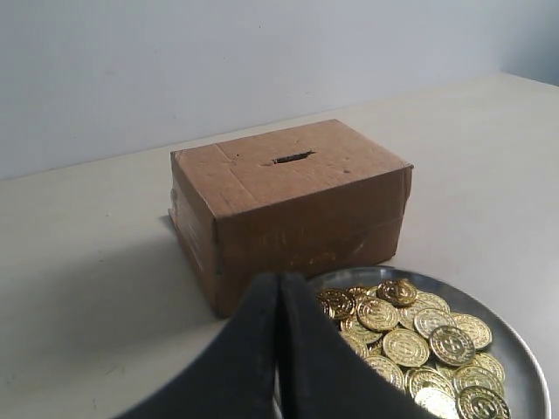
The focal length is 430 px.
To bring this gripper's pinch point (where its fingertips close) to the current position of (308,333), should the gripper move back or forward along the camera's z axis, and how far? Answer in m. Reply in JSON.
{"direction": "back", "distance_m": 0.035}

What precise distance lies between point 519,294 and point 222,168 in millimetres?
291

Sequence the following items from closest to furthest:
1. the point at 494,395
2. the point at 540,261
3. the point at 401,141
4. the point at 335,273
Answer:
the point at 494,395 → the point at 335,273 → the point at 540,261 → the point at 401,141

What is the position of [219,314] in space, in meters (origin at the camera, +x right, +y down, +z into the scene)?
(-0.050, 0.106, 0.367)

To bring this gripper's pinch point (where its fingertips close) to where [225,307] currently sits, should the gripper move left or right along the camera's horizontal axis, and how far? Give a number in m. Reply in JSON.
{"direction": "left", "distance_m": 0.046}

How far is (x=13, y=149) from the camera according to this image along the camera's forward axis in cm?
57.6

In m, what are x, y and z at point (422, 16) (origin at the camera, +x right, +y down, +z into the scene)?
(0.264, -0.319, 0.794)

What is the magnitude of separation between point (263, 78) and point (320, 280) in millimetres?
414

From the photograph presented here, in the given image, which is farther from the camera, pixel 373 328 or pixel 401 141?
pixel 401 141

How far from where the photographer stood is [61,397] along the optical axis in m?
0.31

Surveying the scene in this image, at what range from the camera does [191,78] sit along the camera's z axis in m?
0.65

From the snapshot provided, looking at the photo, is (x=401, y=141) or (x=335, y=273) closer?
(x=335, y=273)

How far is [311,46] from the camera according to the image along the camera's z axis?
0.72 metres

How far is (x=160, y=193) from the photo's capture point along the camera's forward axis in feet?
1.81

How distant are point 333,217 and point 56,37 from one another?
42.3 centimetres

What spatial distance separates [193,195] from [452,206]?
31.8 centimetres

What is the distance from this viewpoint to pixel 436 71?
0.88m

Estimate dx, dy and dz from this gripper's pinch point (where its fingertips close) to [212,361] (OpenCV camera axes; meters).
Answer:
(-0.013, -0.003, -0.046)

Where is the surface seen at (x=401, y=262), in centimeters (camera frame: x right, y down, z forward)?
(12.3, 7.2, 43.1)

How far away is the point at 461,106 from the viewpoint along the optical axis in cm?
81.1

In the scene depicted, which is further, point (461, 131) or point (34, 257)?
point (461, 131)

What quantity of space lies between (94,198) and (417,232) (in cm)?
39.1

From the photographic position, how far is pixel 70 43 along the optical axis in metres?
0.55

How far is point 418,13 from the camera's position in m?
0.79

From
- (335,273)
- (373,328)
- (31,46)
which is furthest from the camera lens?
(31,46)

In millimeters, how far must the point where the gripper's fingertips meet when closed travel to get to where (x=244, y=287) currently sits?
248

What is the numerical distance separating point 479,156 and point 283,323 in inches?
24.06
